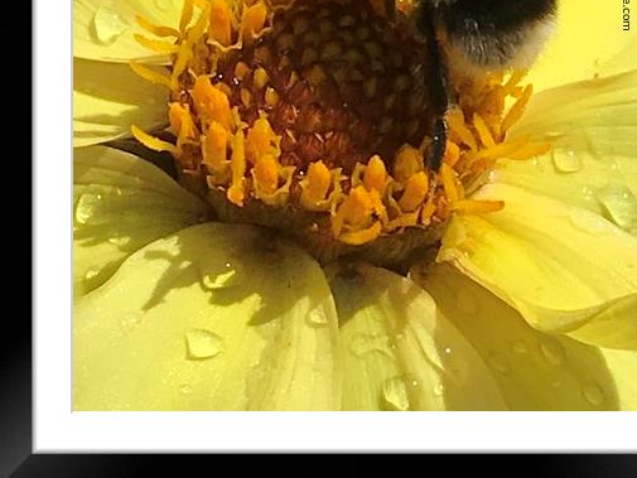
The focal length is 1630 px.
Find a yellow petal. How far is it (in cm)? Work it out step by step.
Position in the image: (210, 327)
Endpoints: (73, 339), (336, 319)
Size in pixels = sqrt((336 - 73)^2 + (339 - 319)^2) = 264 px
Real size ≈ 1.7 cm
Distance from the camera = focal length * real size / size in pixels = 1630 * 1.7 / 264 = 10.5 cm
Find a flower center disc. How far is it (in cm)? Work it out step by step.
Position in the image: (319, 109)
Endpoints: (183, 10), (490, 211)
Size in pixels = sqrt((490 - 183)^2 + (211 - 10)^2) = 367 px
Real size ≈ 2.5 cm
Distance from the camera = focal length * real size / size in pixels = 1630 * 2.5 / 367 = 11.1 cm
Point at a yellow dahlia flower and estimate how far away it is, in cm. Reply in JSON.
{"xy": [341, 131], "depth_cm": 10.9}
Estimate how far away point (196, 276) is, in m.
0.11
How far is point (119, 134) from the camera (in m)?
0.11
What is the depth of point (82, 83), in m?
0.11
